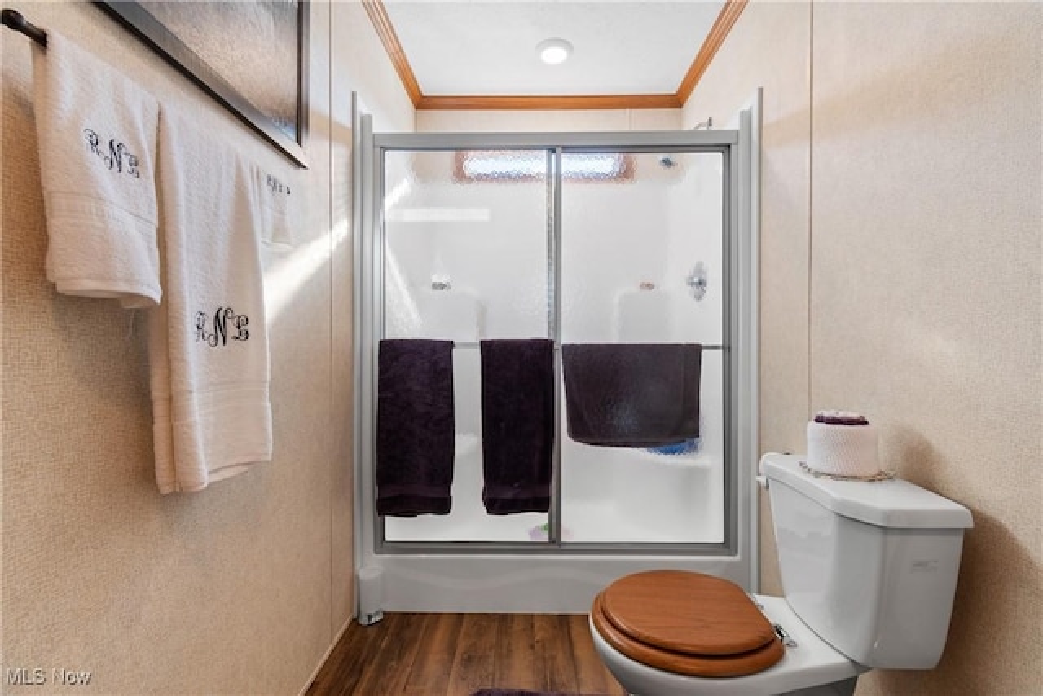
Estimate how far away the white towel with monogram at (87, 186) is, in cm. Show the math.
Edge pixels: (77, 44), (85, 297)
True size ≈ 31.6 cm
Size in the image = sqrt((85 - 77)^2 + (297 - 44)^2) = 253 px
Focal length ≈ 490 px
Depth = focal length * true size / size in the image = 490 * 31.6 / 253 = 61.2 cm
